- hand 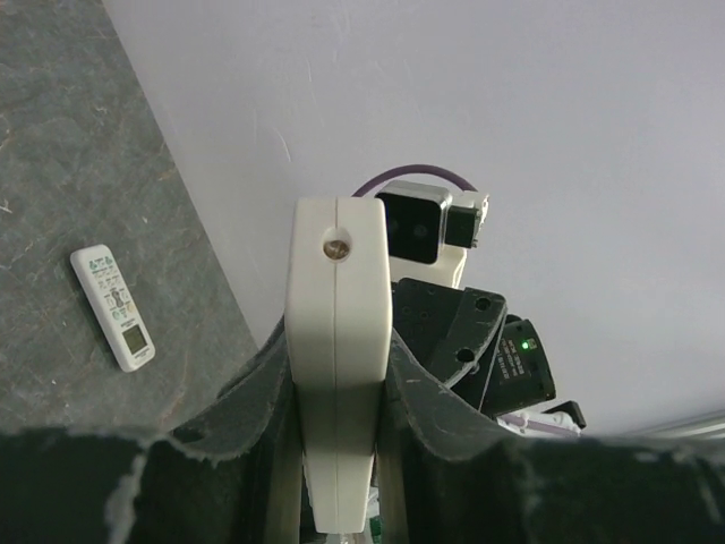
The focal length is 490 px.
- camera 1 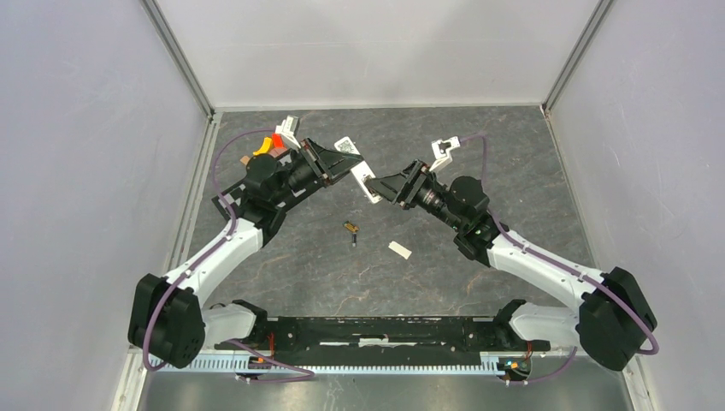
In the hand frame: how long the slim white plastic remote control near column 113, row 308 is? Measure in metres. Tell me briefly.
It's 0.130 metres long.
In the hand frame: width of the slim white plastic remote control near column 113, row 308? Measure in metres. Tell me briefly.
Just about 0.043 metres.
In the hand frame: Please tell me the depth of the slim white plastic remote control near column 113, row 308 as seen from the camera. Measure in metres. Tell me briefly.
It's about 0.491 metres away.
